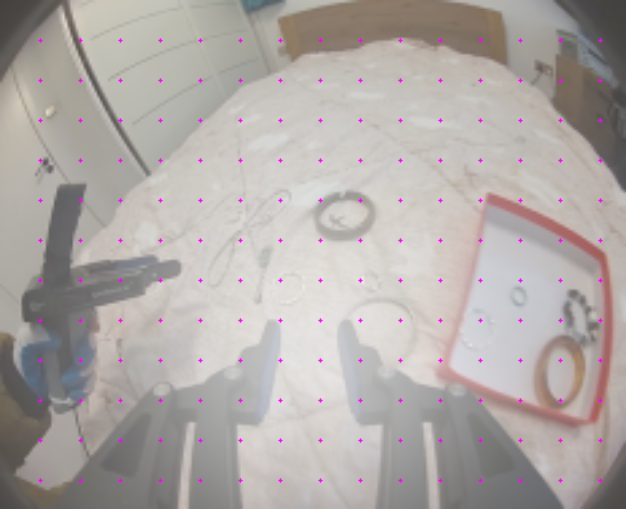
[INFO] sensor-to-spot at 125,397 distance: 213 millimeters
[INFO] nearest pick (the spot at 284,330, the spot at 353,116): the spot at 284,330
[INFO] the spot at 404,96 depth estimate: 521 millimeters
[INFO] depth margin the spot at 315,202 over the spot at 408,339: 123 millimeters
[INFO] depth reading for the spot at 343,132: 423 millimeters
